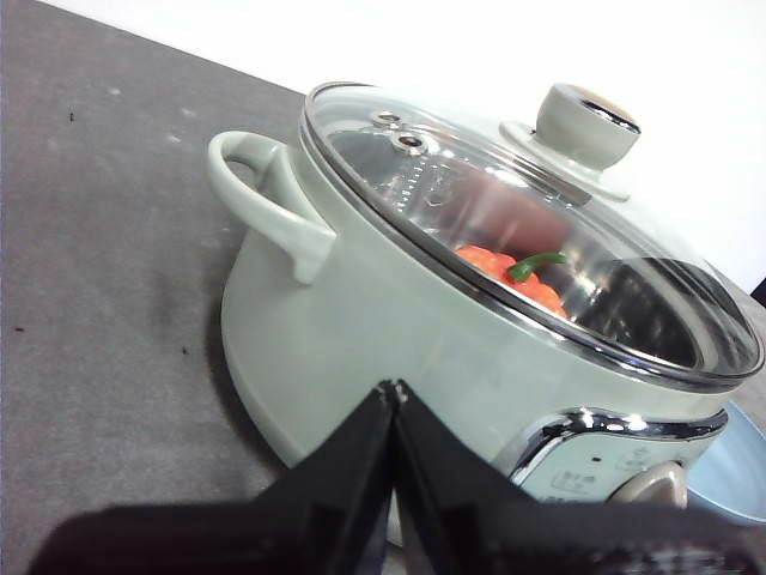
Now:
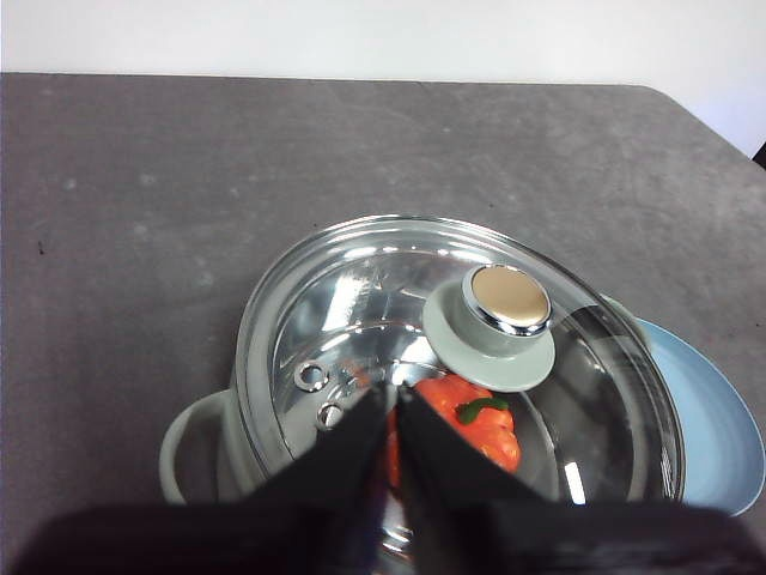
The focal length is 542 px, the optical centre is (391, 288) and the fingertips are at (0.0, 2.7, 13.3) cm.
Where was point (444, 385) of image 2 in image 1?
[491, 253]
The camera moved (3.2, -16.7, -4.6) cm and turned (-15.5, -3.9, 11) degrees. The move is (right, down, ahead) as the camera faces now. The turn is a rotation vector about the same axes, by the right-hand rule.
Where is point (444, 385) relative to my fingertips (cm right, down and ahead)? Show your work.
In image 1: (491, 253)
Lens distortion: small
Without the rotation = (491, 253) rotated by (15.5, 3.9, -11) degrees = (513, 74)
Parallax in y = 74 − 385 = -311 px
Pixels from centre = 74 − 288 = -214 px
Depth = (focal length × move down − pixels from centre × move ahead) / parallax = (542 × (-16.7) − (-214) × (-4.6)) / (-311) = (-9051.4 − 984.4) / (-311) = -10035.8 / (-311) = 32.3 cm
Right of the camera = (x − centre x) × depth / focal length = (444 − 391) × 32.3 / 542 = 3.2 cm
Down from the camera = (y − centre y) × depth / focal length = (385 − 288) × 32.3 / 542 = 5.8 cm
From the fingertips = (right, down, depth) − fingertips = (3.2, 5.8, 32.3) − (0.0, 2.7, 13.3) = (3.2, 3.1, 19.0) cm
Between the fingers? no
